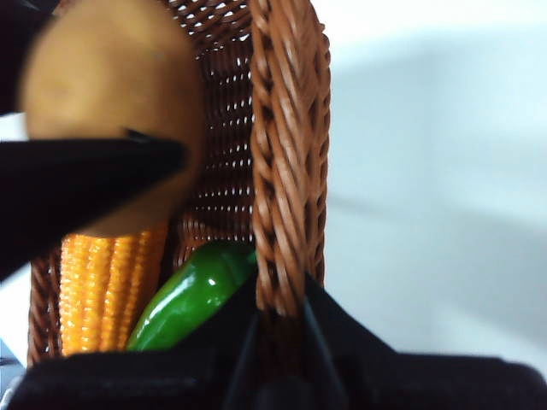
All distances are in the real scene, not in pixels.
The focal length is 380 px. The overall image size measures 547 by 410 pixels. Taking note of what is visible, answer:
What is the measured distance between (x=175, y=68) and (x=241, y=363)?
0.112 meters

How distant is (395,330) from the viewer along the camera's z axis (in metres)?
0.270

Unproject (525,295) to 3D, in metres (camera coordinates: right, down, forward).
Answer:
(0.149, 0.056, 0.235)

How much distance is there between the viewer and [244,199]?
19.7 cm

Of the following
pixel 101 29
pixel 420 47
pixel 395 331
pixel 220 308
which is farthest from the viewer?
pixel 420 47

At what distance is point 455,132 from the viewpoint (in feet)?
0.929

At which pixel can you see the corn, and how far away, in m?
[107,290], 0.189 m

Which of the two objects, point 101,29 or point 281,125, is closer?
point 281,125

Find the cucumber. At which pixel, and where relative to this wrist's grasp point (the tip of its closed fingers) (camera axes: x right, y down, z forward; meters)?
(191, 294), offset (-0.037, 0.007, 0.033)

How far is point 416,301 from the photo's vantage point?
0.875 feet

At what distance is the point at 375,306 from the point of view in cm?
28.1

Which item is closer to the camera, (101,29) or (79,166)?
(79,166)

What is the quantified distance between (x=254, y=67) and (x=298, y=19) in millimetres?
17

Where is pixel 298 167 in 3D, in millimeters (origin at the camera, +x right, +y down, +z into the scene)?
(5, -10, 103)

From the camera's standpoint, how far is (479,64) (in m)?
0.287

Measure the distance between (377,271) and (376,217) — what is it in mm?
41

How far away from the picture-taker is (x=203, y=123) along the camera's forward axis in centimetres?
16.8

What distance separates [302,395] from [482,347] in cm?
21.2

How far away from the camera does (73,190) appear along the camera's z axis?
0.115 m
